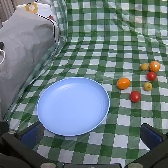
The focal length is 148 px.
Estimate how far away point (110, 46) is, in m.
0.602
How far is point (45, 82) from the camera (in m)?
0.477
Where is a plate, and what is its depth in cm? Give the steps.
Position in the image: (73, 107)
Edge pixels: (38, 119), (108, 93)
Size in the image = √((108 − 38)² + (119 − 93)²) = 75 px
True size ≈ 19.6 cm
Depth = focal length × true size / size in the image = 148 × 19.6 / 75 = 38.7 cm
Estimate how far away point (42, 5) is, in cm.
60.6
